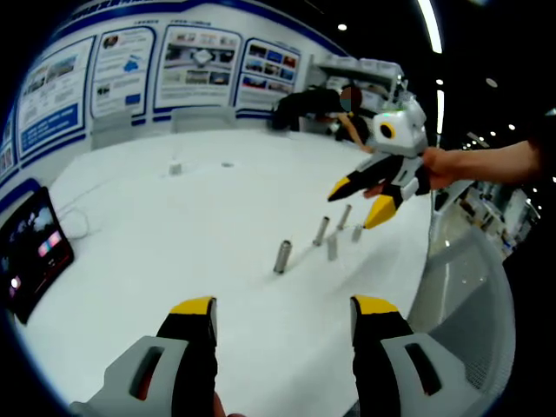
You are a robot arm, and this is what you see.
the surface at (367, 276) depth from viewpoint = 276 millimeters.
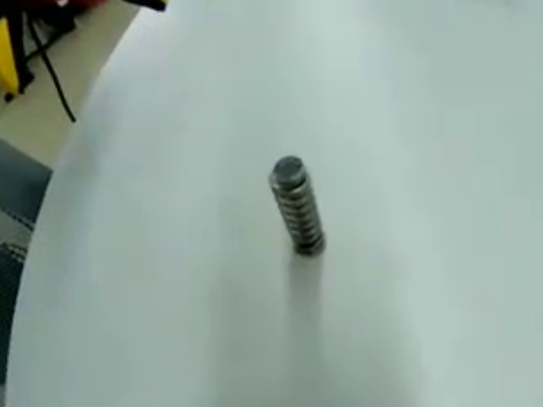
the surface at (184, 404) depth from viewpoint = 150 millimeters.
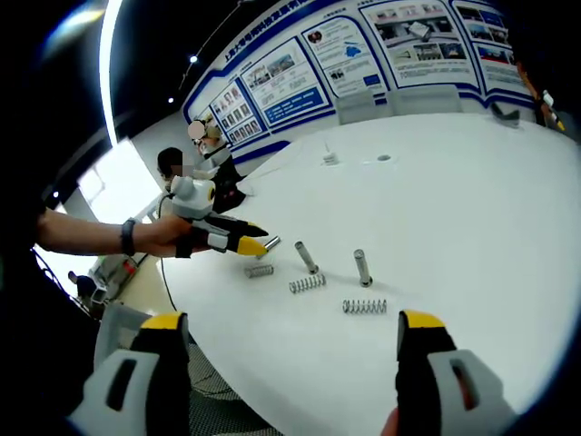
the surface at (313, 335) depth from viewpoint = 199 millimeters.
